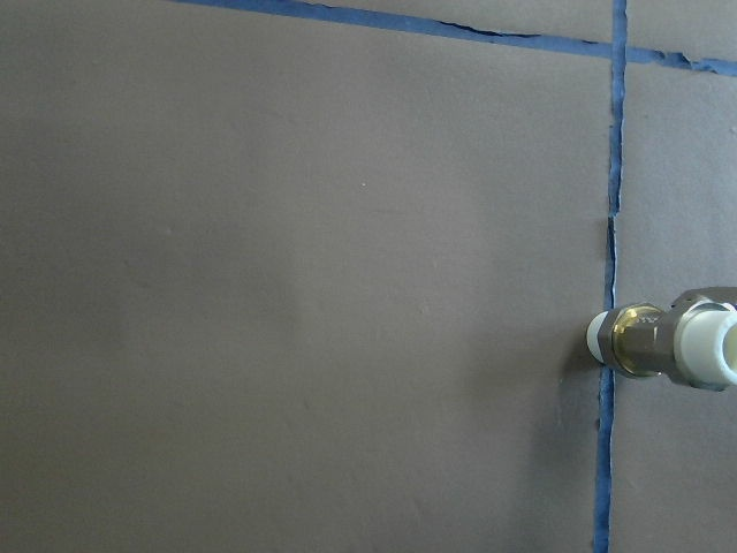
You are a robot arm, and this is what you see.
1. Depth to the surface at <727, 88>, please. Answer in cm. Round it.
34
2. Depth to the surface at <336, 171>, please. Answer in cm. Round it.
31
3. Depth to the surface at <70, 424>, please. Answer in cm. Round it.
28
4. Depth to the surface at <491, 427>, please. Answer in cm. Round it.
31
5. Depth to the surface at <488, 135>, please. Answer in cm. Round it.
32
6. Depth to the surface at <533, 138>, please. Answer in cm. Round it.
33
